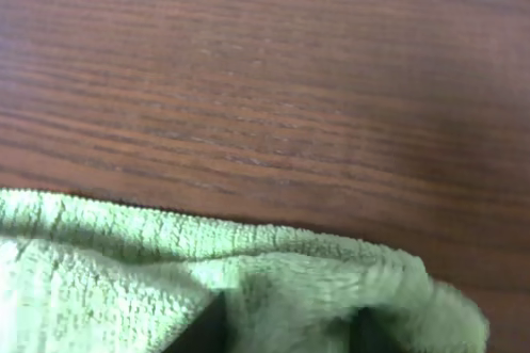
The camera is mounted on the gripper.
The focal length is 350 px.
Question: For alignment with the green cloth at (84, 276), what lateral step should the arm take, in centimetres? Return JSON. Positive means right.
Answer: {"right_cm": -7.3}

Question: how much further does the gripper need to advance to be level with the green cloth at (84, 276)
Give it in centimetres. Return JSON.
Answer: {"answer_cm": 2.7}

